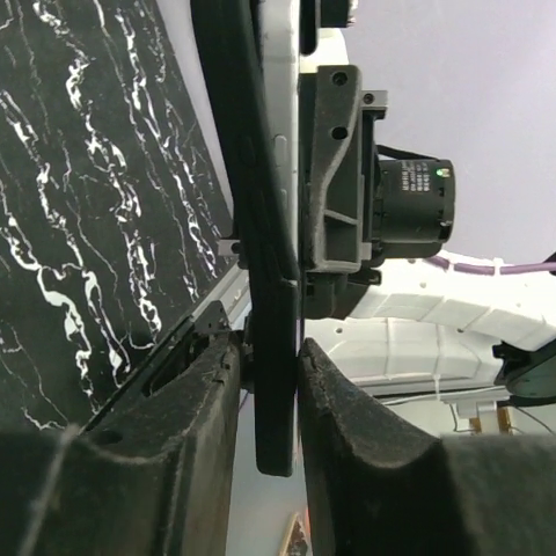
- estimated depth of the phone at <272, 232>: 118 millimeters.
- the phone at <272, 232> lateral displacement: Right by 2 millimeters.
